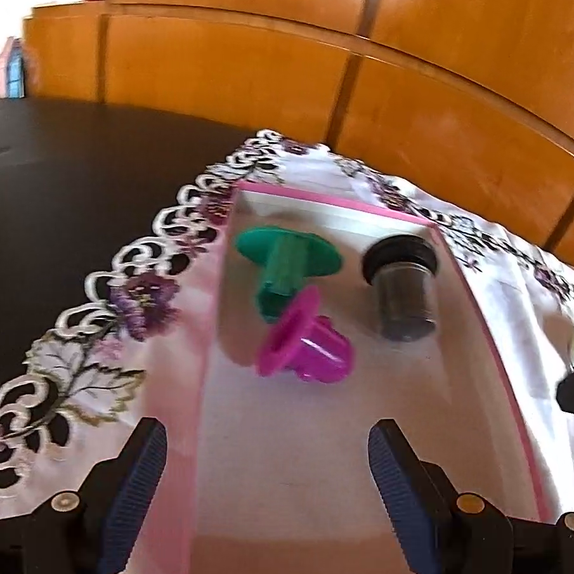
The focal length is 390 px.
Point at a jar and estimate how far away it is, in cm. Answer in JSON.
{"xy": [401, 266], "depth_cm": 24.3}
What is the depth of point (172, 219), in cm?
31.4
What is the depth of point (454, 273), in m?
0.29
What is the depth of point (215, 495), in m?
0.17
